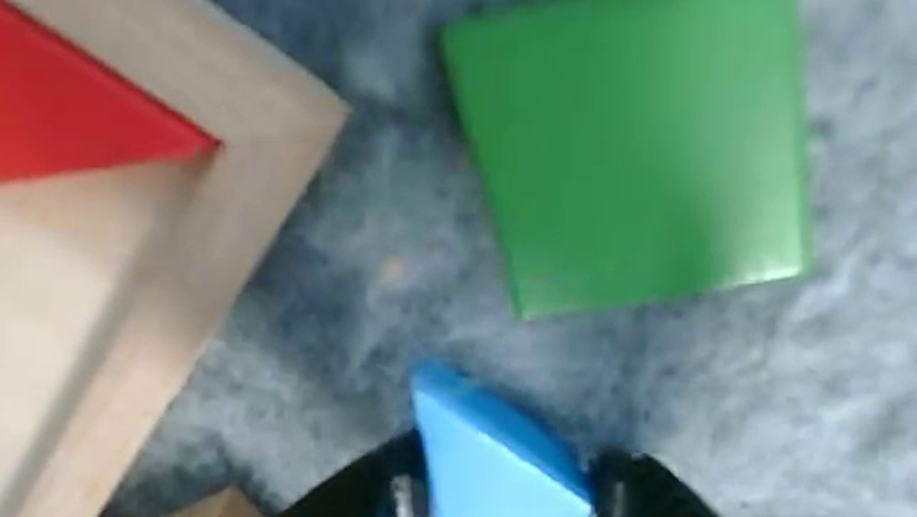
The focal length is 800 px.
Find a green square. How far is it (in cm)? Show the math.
Pixel: (641, 150)
Endpoints: (482, 182), (806, 104)
Span in pixels = √((806 - 482)² + (182 - 104)²) = 333 px
True span ≈ 3.5 cm
Distance from the camera = focal length × true span / span in pixels = 800 × 3.5 / 333 = 8.4 cm
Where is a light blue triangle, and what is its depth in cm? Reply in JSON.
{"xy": [490, 496], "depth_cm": 11.0}
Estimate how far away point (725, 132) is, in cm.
8.5
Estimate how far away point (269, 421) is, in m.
0.121
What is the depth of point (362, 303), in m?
0.110
